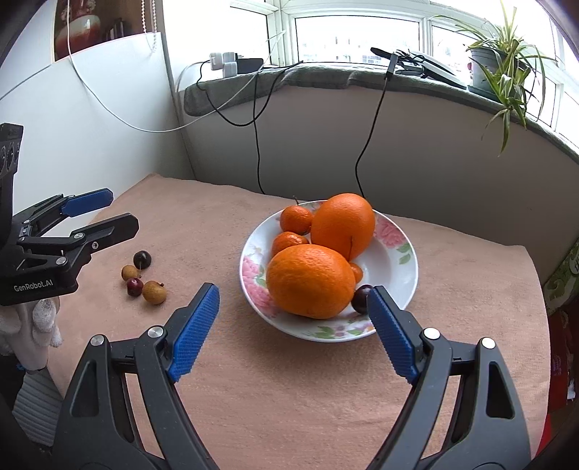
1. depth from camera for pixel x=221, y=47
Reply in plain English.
The estimated depth of pixel x=221, y=47 from the camera is 53.9 cm.
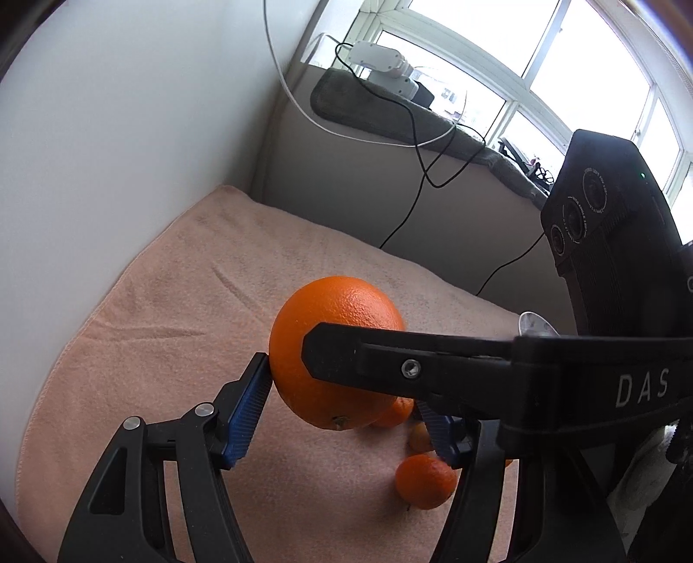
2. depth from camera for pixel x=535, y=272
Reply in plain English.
The estimated depth of pixel x=535, y=272 from the camera is 48.9 cm.
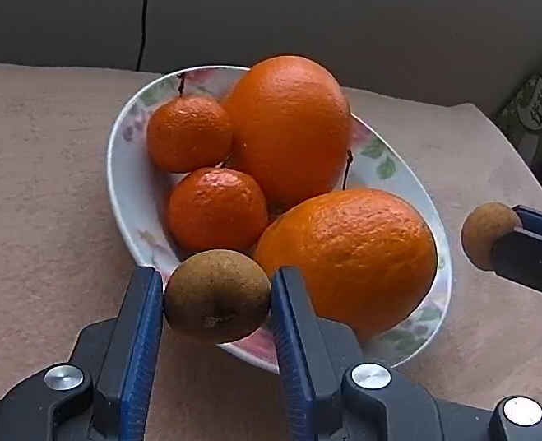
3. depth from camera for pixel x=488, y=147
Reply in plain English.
The estimated depth of pixel x=488, y=147 from the camera is 44.5 cm.
